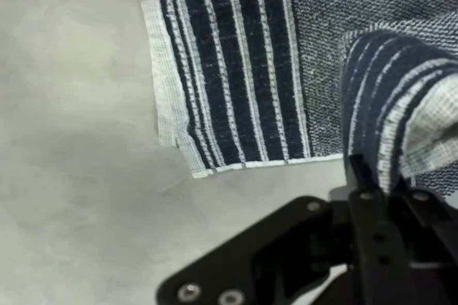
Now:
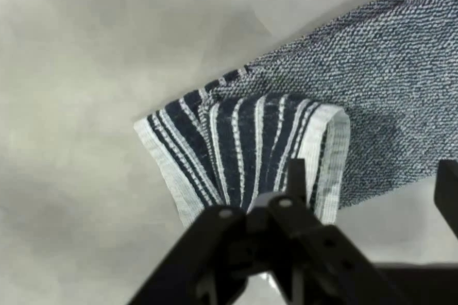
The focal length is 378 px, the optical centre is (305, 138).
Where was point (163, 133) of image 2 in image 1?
[173, 23]
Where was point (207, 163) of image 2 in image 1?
[209, 73]
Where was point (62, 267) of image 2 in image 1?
out of view
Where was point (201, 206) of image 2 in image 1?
[186, 120]
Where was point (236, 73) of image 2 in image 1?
out of view
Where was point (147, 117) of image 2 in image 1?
out of view
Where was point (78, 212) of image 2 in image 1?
[36, 79]
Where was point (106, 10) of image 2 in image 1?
out of view
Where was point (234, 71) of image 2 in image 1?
out of view
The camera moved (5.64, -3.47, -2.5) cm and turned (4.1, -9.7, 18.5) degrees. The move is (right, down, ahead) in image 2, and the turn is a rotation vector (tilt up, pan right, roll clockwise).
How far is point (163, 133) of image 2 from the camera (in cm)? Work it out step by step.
Same point in image 1: (173, 23)
Lens distortion: small
Corrected for the turn = (173, 23) rotated by (-4.1, 9.7, -18.5) degrees = (219, 91)
Shift in x = 219 − 163 = 56 px
Pixels from centre = 219 − 305 = -86 px
Depth = (focal length × move right − pixels from centre × move ahead) ÷ shift = (378 × 5.64 − (-86) × (-2.5)) ÷ 56 = (2131.92 − 215) ÷ 56 = 1916.92 ÷ 56 = 34.2 cm
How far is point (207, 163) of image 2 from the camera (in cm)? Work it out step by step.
Same point in image 1: (209, 73)
Lens distortion: small
Corrected for the turn = (209, 73) rotated by (-4.1, 9.7, -18.5) degrees = (264, 124)
Shift in x = 264 − 207 = 57 px
Pixels from centre = 264 − 305 = -41 px
Depth = (focal length × move right − pixels from centre × move ahead) ÷ shift = (378 × 5.64 − (-41) × (-2.5)) ÷ 57 = (2131.92 − 102.5) ÷ 57 = 2029.42 ÷ 57 = 35.6 cm
